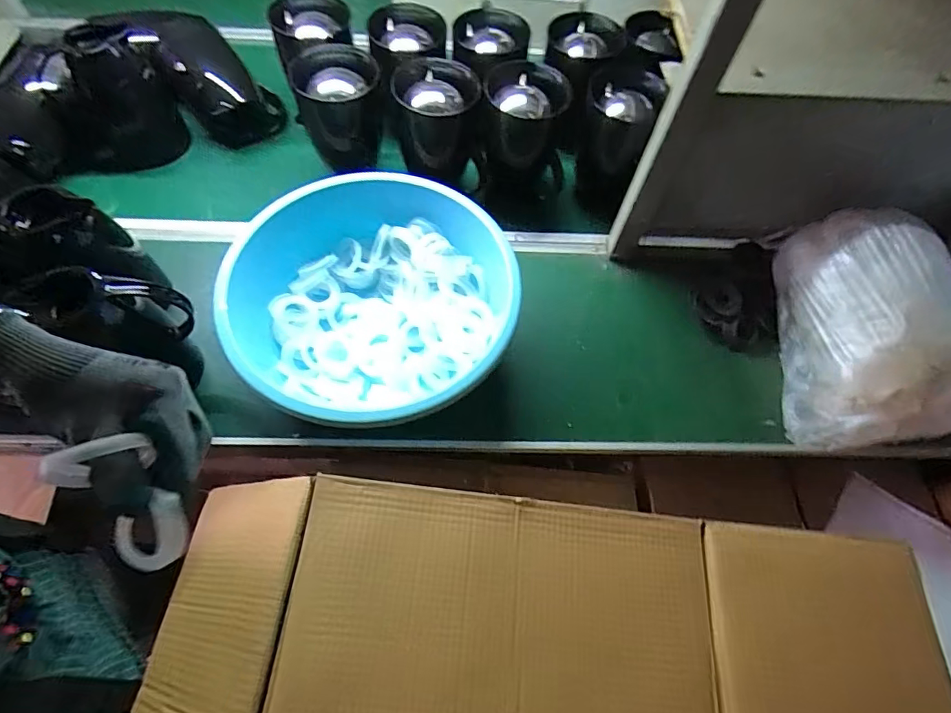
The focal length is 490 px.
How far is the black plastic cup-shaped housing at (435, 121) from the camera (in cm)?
80.7
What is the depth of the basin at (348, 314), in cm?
67.4
